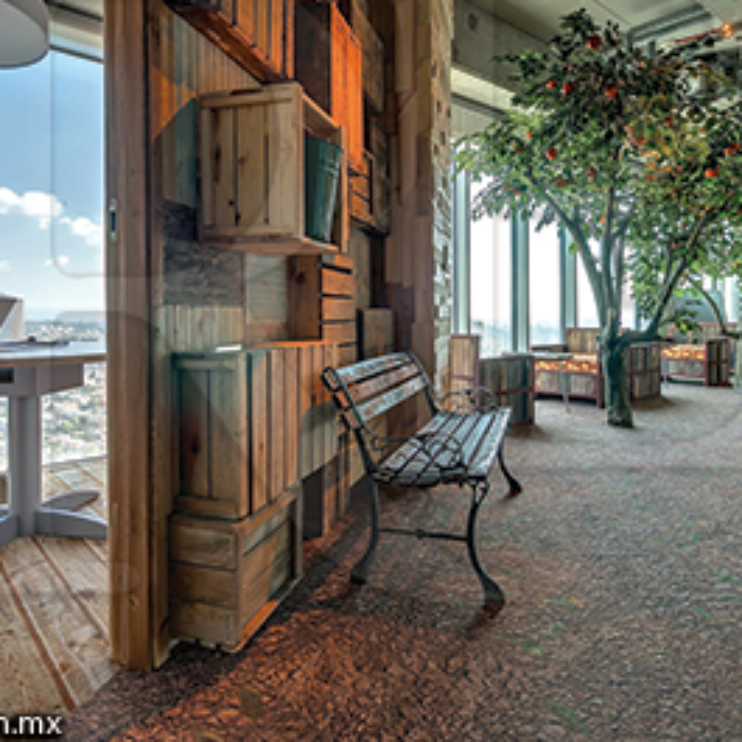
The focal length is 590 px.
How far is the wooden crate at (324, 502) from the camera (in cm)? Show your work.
Edge pixels: (346, 453), (305, 540)
Physical size ≈ 42.3 cm
Size in pixels = √((346 − 305)² + (540 − 453)²) = 96 px
Distance from the camera = focal length × physical size ÷ size in pixels = 590 × 42.3 ÷ 96 = 260.0 cm
